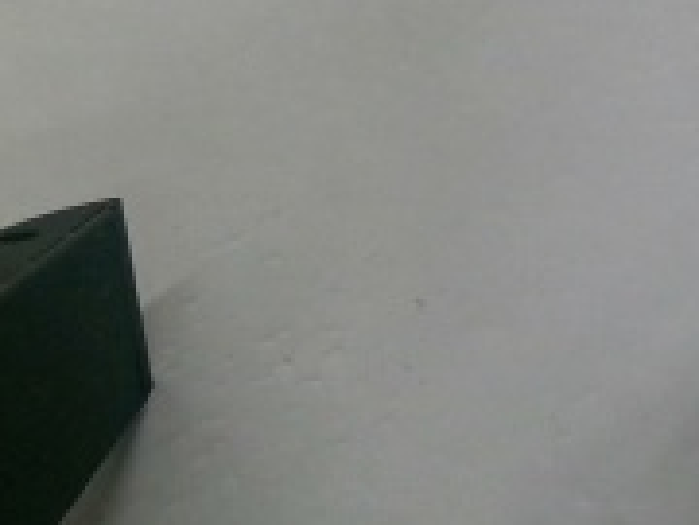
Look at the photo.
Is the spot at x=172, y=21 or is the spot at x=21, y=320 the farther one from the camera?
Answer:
The spot at x=172, y=21 is more distant.
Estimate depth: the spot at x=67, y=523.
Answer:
Its depth is about 3.8 inches.
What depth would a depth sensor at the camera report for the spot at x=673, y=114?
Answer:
4.2 inches or so.
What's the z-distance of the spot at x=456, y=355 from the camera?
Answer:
Roughly 3.8 inches from the viewpoint.
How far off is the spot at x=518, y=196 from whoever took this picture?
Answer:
I'd estimate 4.1 inches.
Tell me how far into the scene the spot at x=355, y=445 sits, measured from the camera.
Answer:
I'd estimate 3.7 inches.
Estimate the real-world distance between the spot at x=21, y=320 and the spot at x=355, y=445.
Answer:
~1.5 inches
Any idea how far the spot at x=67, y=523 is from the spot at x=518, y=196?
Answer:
My estimate is 2.5 inches.
